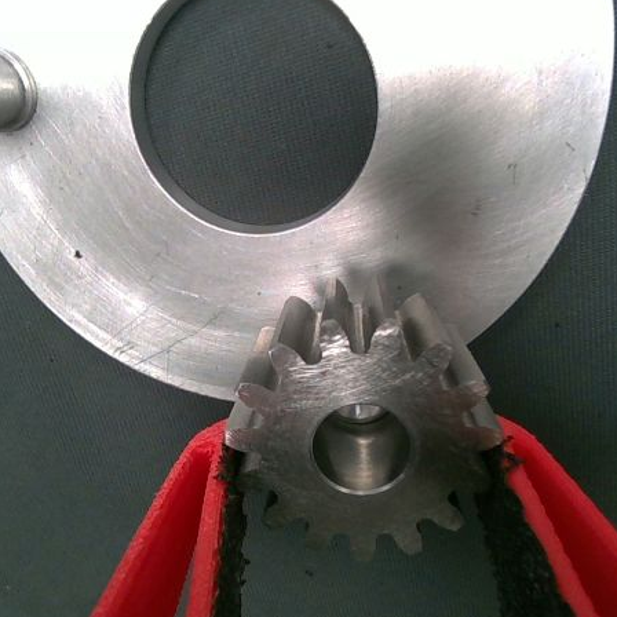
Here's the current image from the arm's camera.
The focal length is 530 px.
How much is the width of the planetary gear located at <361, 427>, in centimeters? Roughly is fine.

Approximately 4 centimeters

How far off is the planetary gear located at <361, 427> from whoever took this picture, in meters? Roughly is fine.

Approximately 0.09 meters

